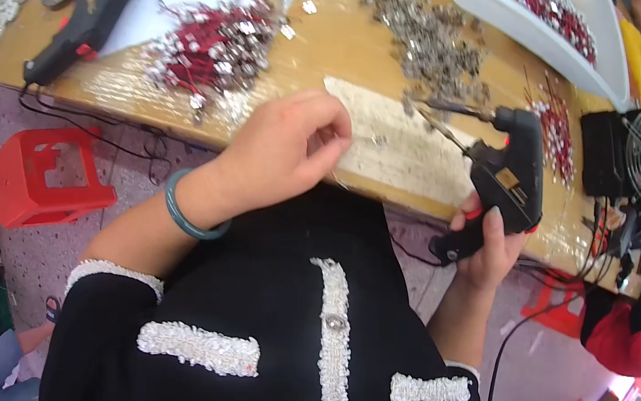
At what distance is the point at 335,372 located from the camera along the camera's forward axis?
0.567ft

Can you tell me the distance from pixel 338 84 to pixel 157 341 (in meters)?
0.267

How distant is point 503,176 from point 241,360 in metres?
0.232

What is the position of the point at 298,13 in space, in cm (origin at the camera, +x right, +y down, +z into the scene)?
(-2.0, -19.8, 24.7)

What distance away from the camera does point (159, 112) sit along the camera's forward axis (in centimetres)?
24.4

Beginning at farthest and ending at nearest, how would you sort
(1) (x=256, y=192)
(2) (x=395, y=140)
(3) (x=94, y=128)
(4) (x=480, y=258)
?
(3) (x=94, y=128) > (2) (x=395, y=140) > (4) (x=480, y=258) > (1) (x=256, y=192)

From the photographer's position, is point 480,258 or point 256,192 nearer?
point 256,192

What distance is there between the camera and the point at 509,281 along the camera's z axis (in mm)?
1224

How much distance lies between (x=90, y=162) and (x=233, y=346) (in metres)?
1.114

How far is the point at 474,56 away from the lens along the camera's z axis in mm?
264

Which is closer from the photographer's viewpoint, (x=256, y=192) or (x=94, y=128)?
(x=256, y=192)

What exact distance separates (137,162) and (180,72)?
3.223ft

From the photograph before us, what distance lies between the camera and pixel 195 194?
209 millimetres

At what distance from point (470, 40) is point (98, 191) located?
1290mm

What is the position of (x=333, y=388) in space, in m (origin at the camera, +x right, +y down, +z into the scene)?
(0.011, 0.131, 0.163)

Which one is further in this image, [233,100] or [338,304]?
[233,100]

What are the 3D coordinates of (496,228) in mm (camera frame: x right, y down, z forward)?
(151, 24, 205)

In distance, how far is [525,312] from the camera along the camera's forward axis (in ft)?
4.213

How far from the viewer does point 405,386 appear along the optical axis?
18.2cm

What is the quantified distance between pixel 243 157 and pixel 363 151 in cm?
12.4

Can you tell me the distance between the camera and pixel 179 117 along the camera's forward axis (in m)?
0.248

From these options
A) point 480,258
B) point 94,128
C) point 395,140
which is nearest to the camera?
point 480,258

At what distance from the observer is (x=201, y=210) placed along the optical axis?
0.212 metres
